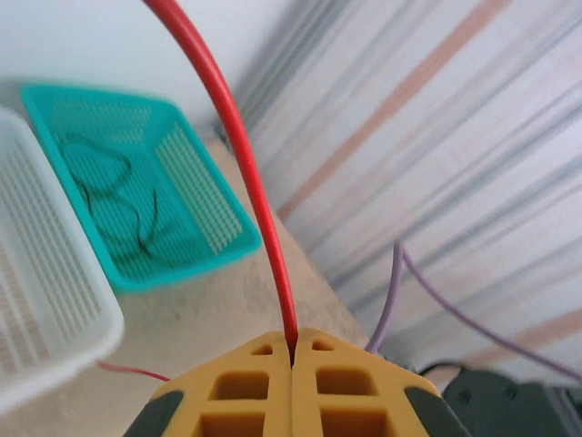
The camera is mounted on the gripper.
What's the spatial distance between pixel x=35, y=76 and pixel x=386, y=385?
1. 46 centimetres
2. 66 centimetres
2

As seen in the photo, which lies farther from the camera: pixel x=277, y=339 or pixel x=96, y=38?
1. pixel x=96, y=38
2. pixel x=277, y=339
1

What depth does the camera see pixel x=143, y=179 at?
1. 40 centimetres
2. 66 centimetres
2

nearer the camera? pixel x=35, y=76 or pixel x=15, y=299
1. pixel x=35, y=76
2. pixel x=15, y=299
2

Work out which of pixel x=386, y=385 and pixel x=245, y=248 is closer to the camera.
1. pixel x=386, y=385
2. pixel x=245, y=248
1

